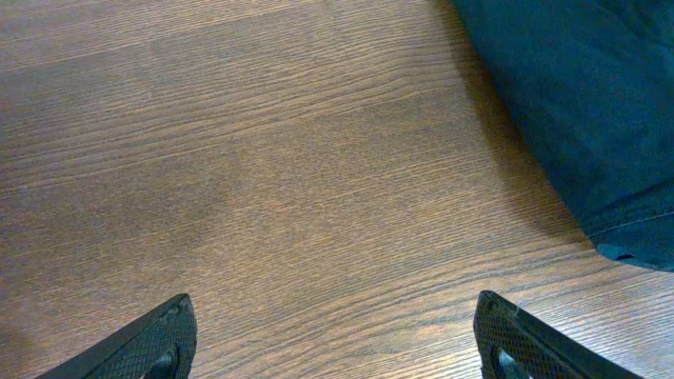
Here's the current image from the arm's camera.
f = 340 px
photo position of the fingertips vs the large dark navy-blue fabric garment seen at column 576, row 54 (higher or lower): Lower
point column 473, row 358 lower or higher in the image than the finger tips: Lower
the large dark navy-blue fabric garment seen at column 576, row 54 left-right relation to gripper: Right
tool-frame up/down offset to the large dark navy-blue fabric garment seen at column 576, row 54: 6 centimeters up
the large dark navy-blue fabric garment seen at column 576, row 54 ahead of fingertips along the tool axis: 14 centimeters
